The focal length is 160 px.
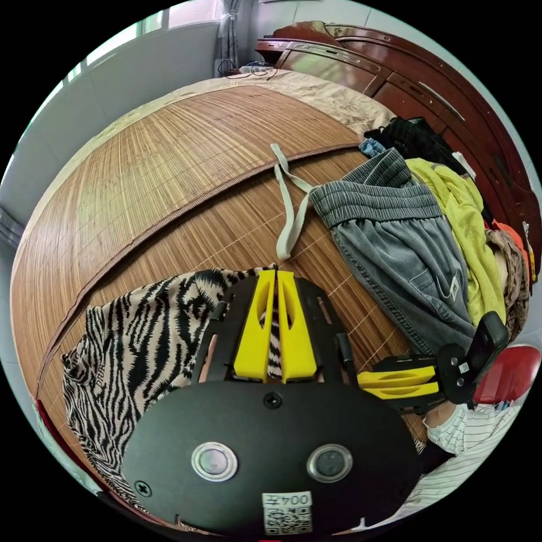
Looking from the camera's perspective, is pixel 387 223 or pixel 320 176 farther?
pixel 320 176

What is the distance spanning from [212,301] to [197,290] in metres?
0.025

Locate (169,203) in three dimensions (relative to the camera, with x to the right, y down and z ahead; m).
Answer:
(-0.171, -0.114, 0.228)

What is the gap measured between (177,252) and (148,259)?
0.052 metres

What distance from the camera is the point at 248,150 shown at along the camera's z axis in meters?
0.278

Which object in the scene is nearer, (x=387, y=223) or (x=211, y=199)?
(x=387, y=223)

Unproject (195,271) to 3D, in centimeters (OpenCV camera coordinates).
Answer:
(-9.7, 0.0, 19.5)

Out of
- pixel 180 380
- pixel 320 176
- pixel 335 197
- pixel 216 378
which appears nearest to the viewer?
pixel 216 378

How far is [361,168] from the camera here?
0.242 m

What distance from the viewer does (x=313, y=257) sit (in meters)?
0.231

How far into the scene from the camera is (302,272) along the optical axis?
0.222 m

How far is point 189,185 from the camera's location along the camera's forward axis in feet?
0.793

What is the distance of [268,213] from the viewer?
242mm

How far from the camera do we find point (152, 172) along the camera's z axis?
0.249m

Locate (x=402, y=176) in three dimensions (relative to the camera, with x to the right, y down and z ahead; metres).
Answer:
(0.248, -0.184, 0.212)

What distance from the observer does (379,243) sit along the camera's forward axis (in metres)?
0.185

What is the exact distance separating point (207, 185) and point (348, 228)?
0.238 meters

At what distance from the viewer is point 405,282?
0.556ft

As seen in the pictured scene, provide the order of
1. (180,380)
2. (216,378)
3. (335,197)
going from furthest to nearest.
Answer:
(335,197) > (180,380) > (216,378)

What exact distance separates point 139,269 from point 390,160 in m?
0.474

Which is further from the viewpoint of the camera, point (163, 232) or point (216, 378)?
point (163, 232)

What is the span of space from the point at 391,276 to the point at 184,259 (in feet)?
0.947

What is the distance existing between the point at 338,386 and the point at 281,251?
0.598 feet
